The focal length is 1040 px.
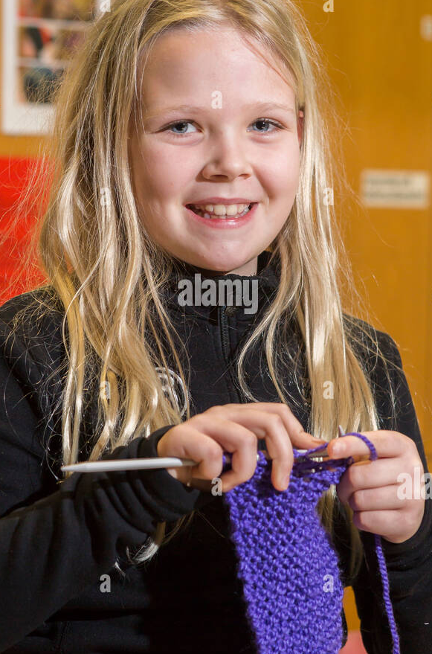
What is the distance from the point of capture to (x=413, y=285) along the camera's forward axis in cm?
246

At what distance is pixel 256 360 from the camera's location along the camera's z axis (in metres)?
1.12

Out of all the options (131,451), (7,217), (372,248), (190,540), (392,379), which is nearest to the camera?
(131,451)

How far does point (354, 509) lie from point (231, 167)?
35 cm

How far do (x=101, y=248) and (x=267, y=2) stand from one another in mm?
330

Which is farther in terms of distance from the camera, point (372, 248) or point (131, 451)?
point (372, 248)

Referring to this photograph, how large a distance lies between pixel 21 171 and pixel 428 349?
1.06 m

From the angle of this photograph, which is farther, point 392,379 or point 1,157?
point 1,157

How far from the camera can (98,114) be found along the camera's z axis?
1.11m

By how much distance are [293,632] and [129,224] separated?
0.44 m

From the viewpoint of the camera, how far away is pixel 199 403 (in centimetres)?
108

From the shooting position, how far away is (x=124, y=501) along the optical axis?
2.75ft

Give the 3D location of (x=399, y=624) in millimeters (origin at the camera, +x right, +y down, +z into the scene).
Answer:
(183, 296, 1033)

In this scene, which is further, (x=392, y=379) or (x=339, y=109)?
(x=339, y=109)

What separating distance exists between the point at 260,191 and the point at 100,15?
0.30m

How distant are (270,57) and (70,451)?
1.50ft

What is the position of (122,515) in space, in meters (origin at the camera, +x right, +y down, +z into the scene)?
(-0.08, 0.15, 0.84)

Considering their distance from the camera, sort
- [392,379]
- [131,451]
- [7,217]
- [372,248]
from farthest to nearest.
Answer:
[372,248] > [7,217] > [392,379] > [131,451]

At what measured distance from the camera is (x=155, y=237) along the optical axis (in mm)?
1085

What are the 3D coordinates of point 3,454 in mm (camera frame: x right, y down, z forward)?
(-199, 120, 974)

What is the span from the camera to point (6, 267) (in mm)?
2023

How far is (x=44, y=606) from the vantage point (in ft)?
2.82

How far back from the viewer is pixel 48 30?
205 cm
